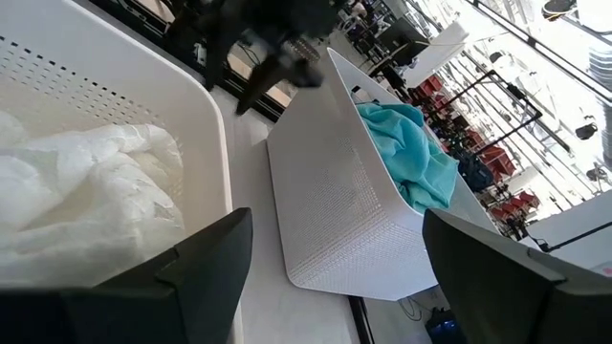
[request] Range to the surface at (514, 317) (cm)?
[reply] Around 6.4 centimetres.
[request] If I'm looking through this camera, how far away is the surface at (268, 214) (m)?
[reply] About 0.499 metres.
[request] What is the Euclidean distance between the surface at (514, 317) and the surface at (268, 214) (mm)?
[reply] Approximately 450 millimetres.
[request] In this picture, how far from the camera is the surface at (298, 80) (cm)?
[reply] The depth is 38.0 centimetres.
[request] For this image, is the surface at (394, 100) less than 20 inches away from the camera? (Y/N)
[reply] N.
